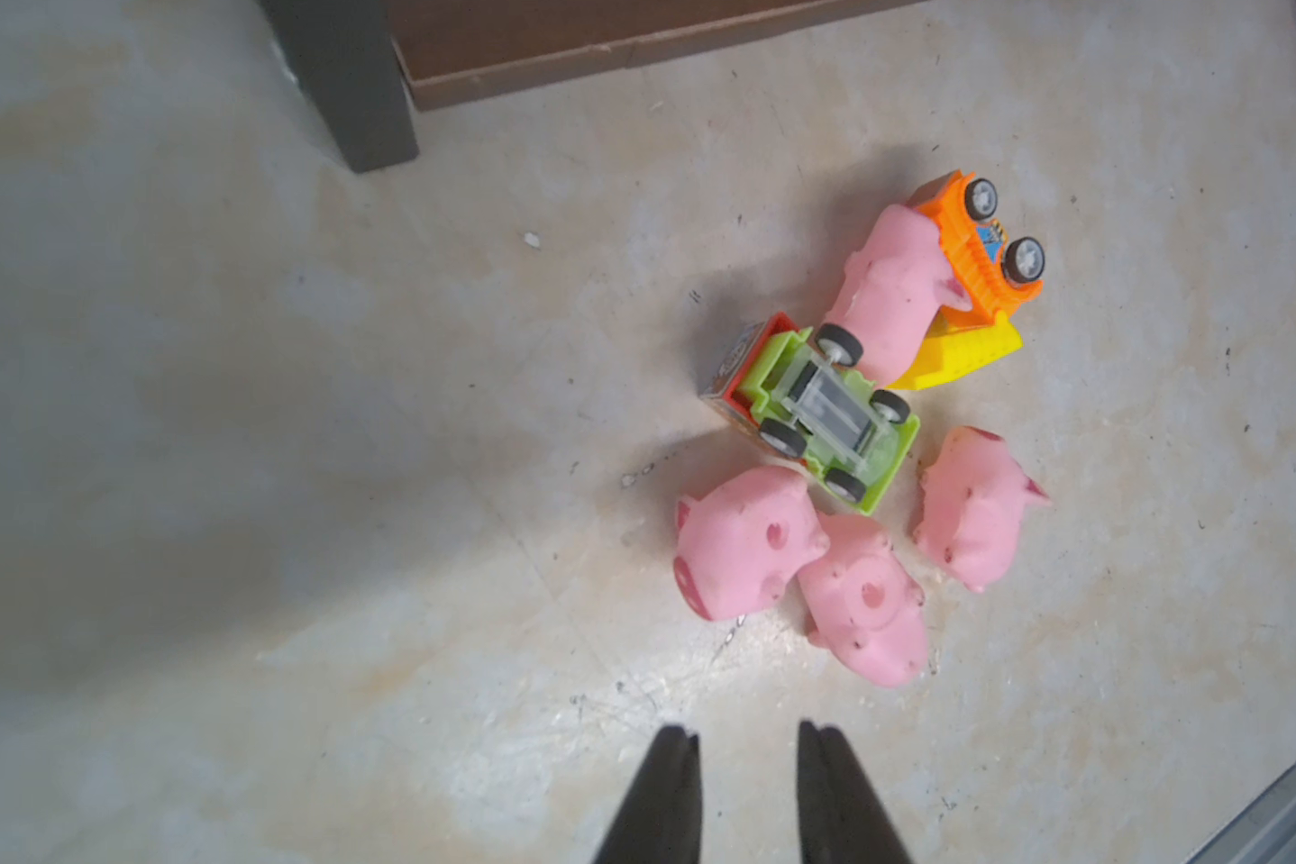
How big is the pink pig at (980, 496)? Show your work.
True span ≈ 3.9 cm
Edge pixels: (938, 565), (1009, 452)
Apparent span = √((1009 − 938)² + (565 − 452)²) = 133 px
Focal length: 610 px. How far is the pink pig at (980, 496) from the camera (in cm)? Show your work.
Depth = focal length × true span ÷ apparent span = 610 × 3.9 ÷ 133 = 17.9 cm
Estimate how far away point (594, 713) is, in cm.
16.2
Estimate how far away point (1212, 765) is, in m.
0.274
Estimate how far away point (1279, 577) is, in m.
0.291
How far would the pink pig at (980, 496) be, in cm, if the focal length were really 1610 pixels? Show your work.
Depth = focal length × true span ÷ apparent span = 1610 × 3.9 ÷ 133 = 47.2 cm
